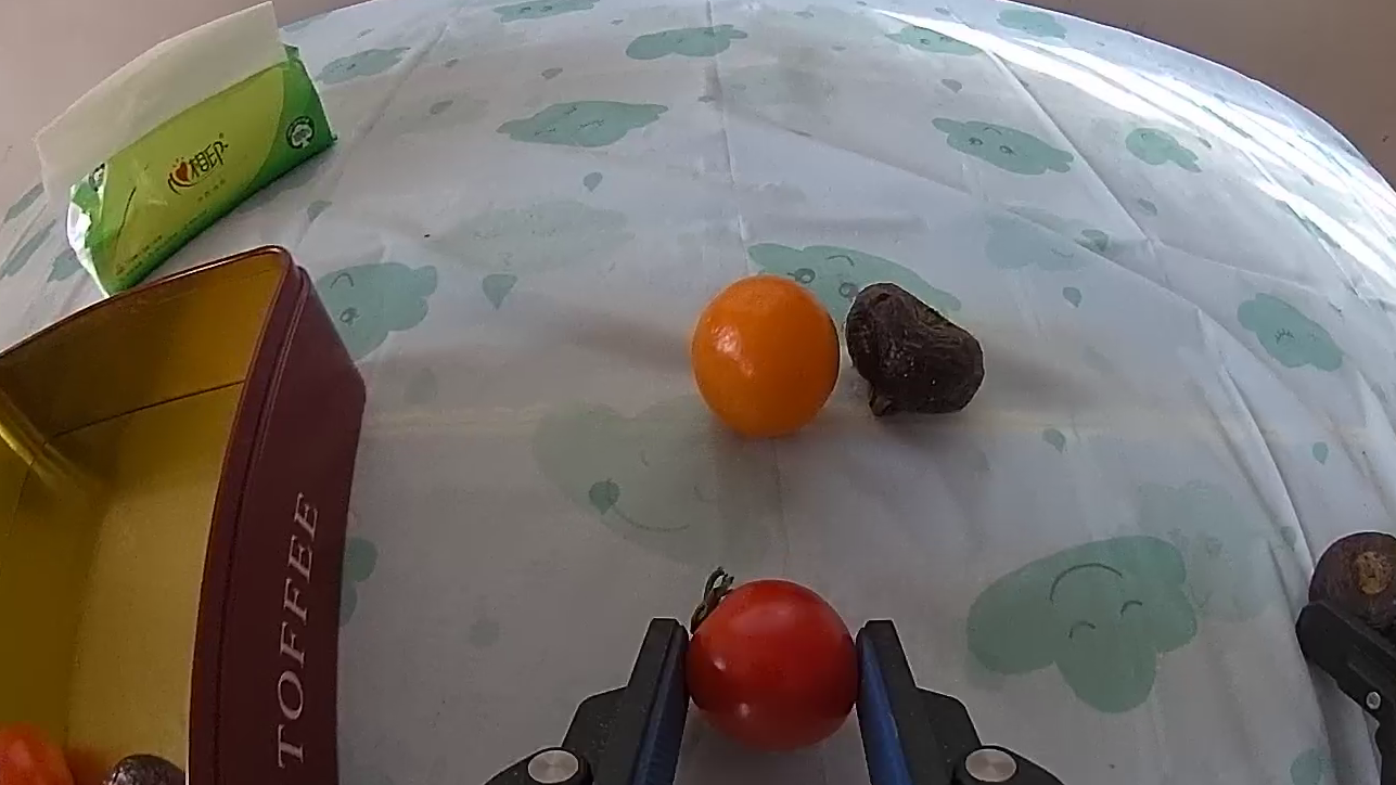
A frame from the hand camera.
Input: Any idea how wide the red tomato at (768,659) is?
Output: About 3.0 cm across.
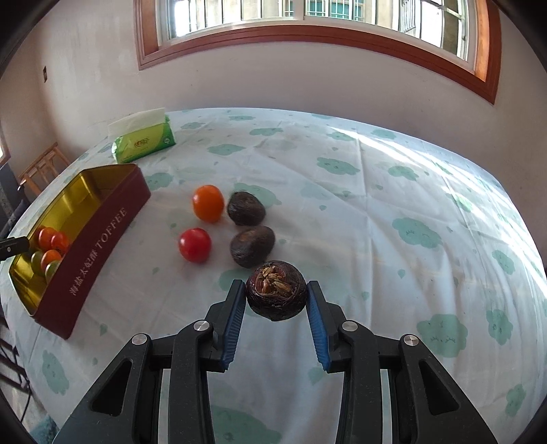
Input: Any idea how wide the dark brown wrinkled fruit at (276,292) is?
Output: About 3.3 cm across.
